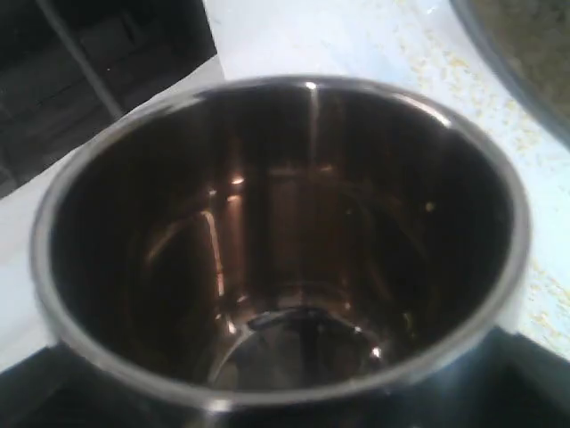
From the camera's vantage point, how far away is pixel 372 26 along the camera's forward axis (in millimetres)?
292

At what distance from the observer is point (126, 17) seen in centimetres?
183.6

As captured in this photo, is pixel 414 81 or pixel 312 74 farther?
pixel 312 74

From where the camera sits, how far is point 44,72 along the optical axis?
178.5cm

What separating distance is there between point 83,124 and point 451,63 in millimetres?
1781

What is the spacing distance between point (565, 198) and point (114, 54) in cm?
196.5

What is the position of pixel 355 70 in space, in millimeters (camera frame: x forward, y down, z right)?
(338, -95, 56)

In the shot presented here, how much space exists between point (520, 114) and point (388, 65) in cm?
10.1

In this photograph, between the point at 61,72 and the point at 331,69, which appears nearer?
the point at 331,69

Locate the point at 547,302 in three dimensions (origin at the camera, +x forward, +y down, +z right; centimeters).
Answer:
(28.7, 7.0, 17.1)

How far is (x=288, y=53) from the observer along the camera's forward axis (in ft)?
1.404

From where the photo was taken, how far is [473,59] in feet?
0.759

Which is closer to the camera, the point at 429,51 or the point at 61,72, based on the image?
the point at 429,51

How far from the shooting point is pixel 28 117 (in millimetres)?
1777

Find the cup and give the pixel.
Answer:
(285,197)

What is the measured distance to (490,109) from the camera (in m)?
0.239

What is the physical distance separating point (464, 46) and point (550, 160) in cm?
7.2

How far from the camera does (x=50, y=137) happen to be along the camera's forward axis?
1.735m
